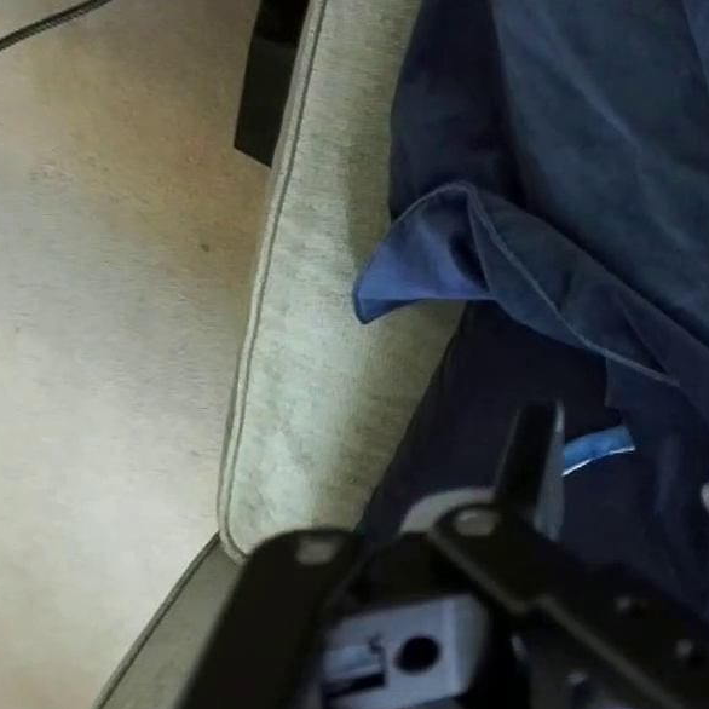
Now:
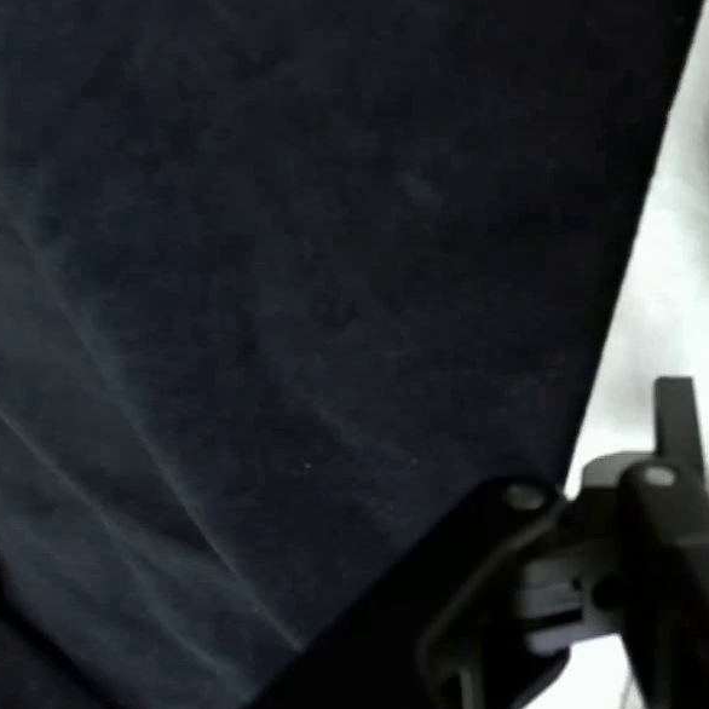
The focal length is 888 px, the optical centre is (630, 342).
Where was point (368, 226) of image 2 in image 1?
out of view
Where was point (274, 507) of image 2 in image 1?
out of view
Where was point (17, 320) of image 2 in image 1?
[612, 18]
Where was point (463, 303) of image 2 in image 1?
out of view
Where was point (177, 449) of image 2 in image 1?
out of view
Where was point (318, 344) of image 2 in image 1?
out of view
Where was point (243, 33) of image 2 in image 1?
out of view
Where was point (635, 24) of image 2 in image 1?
out of view
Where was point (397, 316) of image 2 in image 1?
out of view
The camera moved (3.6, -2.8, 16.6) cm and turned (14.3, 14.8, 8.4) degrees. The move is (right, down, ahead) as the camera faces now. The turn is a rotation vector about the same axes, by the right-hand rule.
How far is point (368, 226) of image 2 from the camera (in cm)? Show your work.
In image 1: out of view, so can't triangulate
Depth ~ 18.2 cm
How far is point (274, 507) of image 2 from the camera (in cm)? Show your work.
In image 1: out of view, so can't triangulate
Depth ~ 20.3 cm
